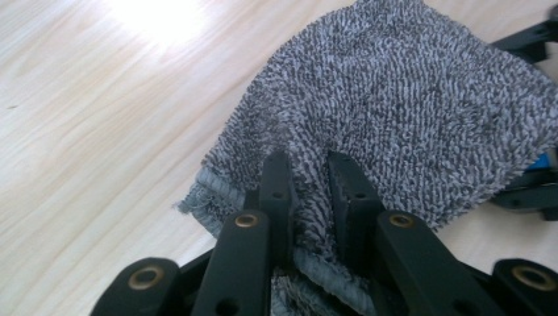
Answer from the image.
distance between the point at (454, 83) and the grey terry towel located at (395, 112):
2 cm
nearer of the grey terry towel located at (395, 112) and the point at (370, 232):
The point at (370, 232)
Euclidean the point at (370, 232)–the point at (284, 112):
5 cm
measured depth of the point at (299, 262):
8 cm
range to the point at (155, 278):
6 cm
